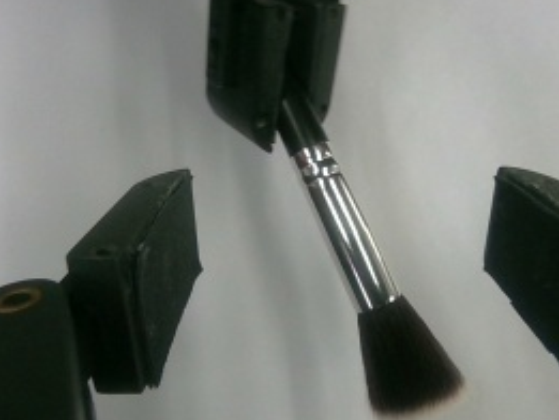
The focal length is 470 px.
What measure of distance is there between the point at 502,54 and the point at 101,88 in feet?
0.56

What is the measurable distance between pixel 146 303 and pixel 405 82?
0.16 meters

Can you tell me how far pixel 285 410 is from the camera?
173 mm

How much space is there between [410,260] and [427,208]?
0.074 ft

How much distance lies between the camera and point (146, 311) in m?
0.08

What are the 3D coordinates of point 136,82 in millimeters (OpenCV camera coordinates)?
(-58, -52, 192)

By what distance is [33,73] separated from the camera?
0.19m

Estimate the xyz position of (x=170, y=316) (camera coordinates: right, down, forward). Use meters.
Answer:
(-0.020, 0.020, 0.087)

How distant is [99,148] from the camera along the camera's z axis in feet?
0.61

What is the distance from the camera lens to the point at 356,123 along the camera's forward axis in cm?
19.3

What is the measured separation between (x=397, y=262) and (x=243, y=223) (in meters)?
0.06

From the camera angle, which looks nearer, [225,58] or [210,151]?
[225,58]

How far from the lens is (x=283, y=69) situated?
117mm

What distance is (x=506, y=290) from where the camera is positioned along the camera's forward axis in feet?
0.31

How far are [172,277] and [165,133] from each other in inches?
4.46

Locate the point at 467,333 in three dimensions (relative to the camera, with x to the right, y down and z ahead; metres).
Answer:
(0.075, 0.049, 0.180)

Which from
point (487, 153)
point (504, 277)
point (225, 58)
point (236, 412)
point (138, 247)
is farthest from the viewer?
point (487, 153)

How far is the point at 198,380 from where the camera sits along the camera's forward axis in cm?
17.4

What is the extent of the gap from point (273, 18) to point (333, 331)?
0.12m

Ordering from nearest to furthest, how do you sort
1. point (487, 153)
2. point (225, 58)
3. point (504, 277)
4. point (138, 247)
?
point (138, 247)
point (504, 277)
point (225, 58)
point (487, 153)

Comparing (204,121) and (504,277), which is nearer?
(504,277)

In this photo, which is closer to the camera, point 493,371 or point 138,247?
point 138,247

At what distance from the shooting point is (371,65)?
19.8 cm
